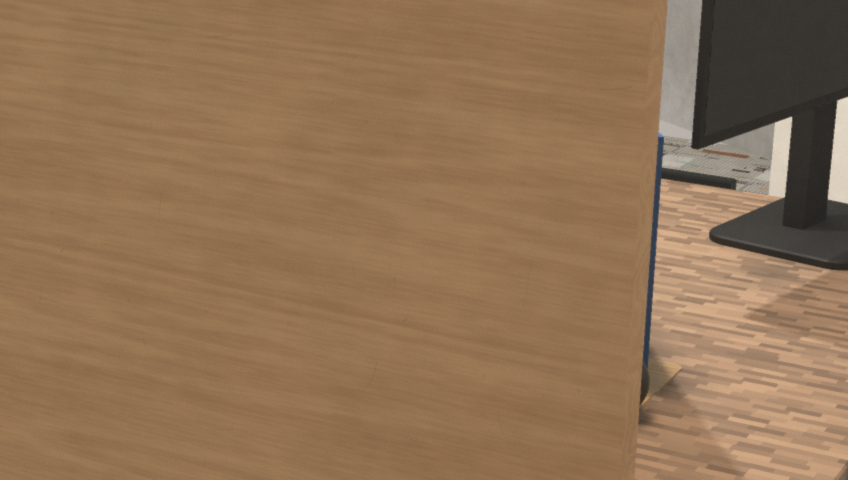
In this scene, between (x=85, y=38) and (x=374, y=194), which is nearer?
(x=374, y=194)

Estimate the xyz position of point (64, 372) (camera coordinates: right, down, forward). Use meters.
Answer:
(-0.202, 0.074, 1.008)

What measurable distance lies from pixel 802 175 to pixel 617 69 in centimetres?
115.9

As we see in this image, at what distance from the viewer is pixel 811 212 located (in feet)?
6.38

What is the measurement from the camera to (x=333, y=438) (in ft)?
3.06

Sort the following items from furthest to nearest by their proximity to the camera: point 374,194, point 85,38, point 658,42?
1. point 85,38
2. point 374,194
3. point 658,42

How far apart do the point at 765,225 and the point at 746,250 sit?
0.233 ft

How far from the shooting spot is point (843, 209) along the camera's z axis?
79.53 inches

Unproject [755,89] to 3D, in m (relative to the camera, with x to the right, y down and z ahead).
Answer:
(0.324, -0.147, 1.755)

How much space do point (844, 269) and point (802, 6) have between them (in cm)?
27.1

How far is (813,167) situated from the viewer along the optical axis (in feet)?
6.31

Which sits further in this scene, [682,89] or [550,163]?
[682,89]

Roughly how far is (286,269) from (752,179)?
490.6 centimetres

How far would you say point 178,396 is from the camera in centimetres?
97.3

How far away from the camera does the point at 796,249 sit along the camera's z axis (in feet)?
6.12

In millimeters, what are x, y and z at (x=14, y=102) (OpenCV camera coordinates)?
(-223, -75, 976)

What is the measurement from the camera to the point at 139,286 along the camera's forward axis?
0.97 m

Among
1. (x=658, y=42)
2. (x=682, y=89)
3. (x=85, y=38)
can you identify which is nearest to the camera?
(x=658, y=42)

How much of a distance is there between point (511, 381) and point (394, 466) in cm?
8.7

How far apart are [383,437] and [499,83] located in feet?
0.65

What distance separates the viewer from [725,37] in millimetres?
1684

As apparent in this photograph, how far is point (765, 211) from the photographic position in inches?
78.84
